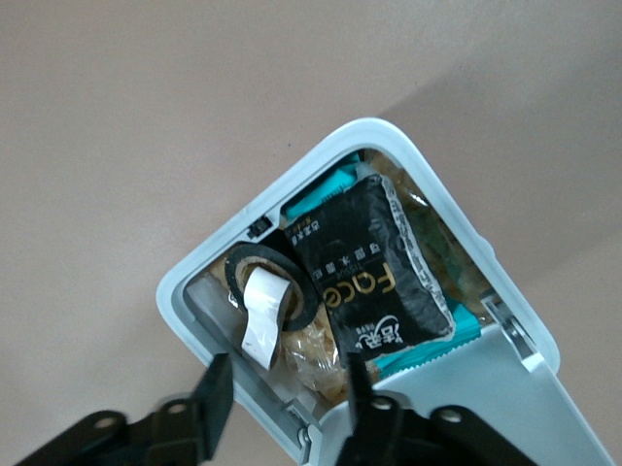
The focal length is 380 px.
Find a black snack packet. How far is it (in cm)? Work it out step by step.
Position in the image: (355, 243)
Edges: (322, 296), (420, 252)
Size in pixels = sqrt((420 - 322)^2 + (296 - 252)^2) = 107 px
True size ≈ 5.1 cm
Depth = focal length * true size / size in pixels = 380 * 5.1 / 107 = 18.1 cm
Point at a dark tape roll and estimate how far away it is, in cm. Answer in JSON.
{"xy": [249, 256], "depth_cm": 18.9}
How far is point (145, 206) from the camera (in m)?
0.313
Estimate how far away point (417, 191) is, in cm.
18.5
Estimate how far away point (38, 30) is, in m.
0.282
